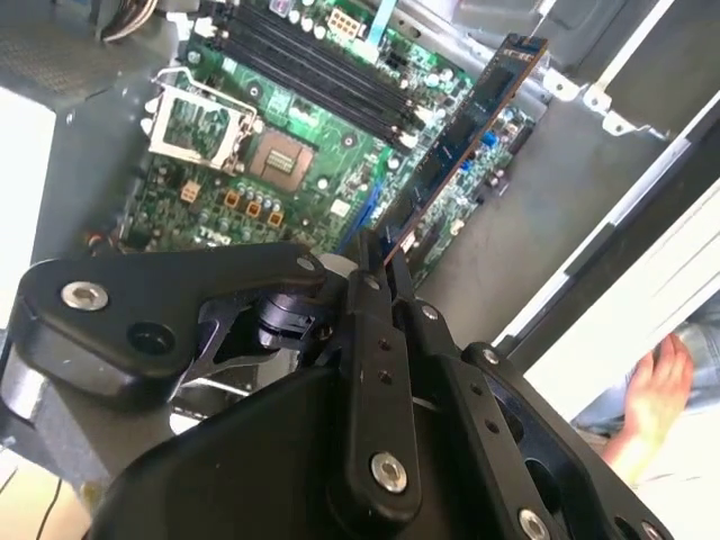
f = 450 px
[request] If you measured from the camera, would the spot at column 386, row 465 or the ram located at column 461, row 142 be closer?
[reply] The spot at column 386, row 465.
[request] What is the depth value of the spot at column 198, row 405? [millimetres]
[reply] 271 mm.
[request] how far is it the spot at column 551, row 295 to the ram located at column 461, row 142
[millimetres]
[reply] 132 mm.
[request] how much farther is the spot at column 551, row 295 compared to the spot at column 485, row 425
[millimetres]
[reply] 151 mm.
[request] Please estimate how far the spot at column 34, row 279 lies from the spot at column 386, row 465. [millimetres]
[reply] 60 mm.
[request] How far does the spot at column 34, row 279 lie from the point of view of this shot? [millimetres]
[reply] 67 mm.
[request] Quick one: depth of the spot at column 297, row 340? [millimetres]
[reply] 112 mm.
